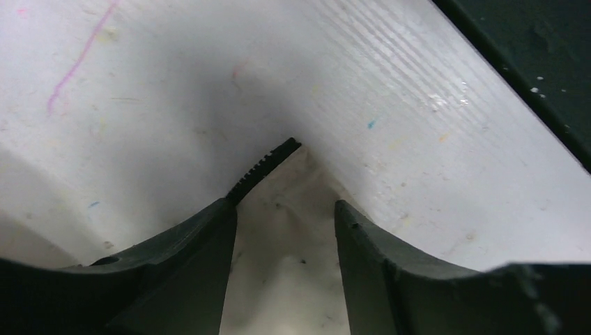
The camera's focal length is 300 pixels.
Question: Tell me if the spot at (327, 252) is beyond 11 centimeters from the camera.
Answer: yes

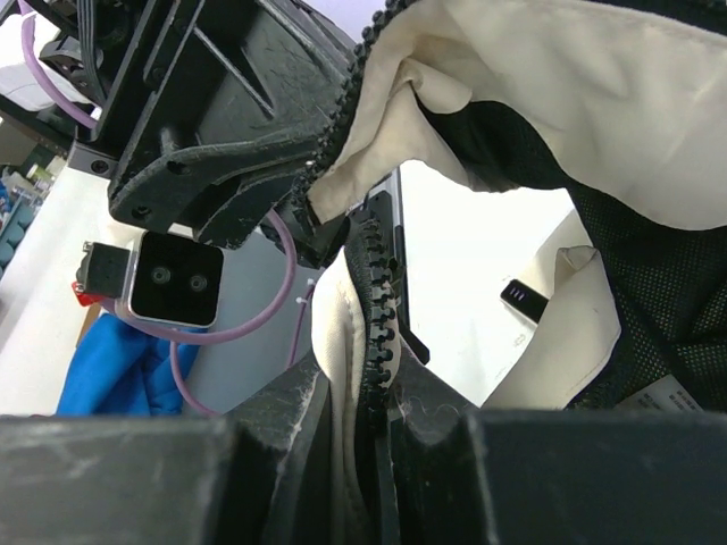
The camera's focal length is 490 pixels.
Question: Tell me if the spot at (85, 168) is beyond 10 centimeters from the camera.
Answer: yes

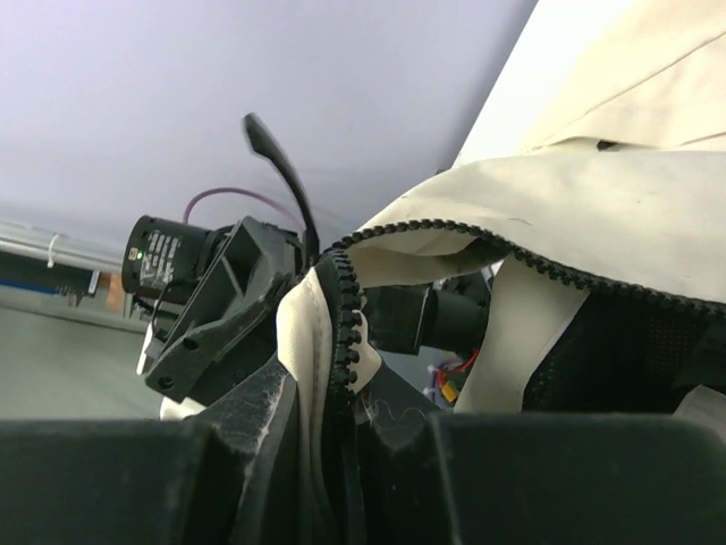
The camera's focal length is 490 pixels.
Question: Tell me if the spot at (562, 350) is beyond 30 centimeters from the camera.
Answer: no

